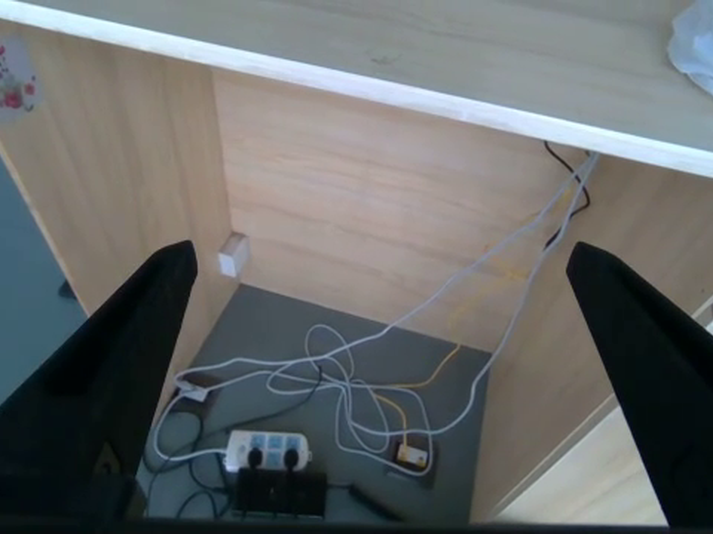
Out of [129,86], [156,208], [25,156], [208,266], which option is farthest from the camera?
[208,266]

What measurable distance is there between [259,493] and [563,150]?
863 millimetres

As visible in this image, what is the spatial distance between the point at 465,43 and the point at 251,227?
0.822m

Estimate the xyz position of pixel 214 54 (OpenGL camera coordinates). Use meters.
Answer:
(-0.109, 0.163, -0.377)

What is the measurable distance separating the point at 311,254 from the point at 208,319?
301 mm

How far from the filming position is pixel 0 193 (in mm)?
1438

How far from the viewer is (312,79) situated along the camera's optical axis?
36.9 centimetres

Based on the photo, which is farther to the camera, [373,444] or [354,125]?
[373,444]

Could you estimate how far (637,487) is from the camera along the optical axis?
66.0 centimetres

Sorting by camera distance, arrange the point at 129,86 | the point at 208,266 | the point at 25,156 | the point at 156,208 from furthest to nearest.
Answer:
the point at 208,266, the point at 156,208, the point at 129,86, the point at 25,156

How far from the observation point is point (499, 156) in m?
0.867

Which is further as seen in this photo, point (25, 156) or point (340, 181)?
point (340, 181)

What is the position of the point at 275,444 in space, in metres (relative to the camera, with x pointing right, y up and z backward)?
(-0.172, -0.379, -1.040)

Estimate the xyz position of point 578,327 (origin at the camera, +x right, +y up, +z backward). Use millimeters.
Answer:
(326, -89, -723)

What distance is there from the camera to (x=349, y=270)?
3.859ft

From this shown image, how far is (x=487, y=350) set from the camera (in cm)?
124.7

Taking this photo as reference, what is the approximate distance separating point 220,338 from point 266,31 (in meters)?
0.938

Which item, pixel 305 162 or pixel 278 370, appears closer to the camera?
pixel 305 162

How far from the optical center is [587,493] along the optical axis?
711 mm

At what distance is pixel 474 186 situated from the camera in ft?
3.026

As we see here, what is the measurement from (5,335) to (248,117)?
81.7 centimetres

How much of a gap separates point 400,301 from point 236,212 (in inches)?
17.45

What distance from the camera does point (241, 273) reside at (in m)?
1.292
